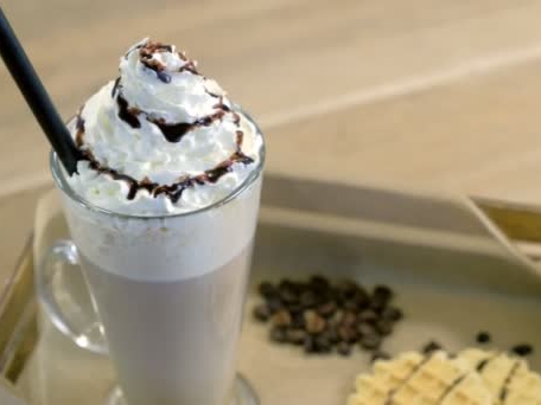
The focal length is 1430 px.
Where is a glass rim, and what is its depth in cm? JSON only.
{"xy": [185, 213], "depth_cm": 47.5}
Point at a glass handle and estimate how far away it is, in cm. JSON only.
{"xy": [68, 297], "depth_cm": 57.3}
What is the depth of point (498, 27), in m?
0.761
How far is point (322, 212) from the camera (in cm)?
62.1
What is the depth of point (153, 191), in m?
0.476
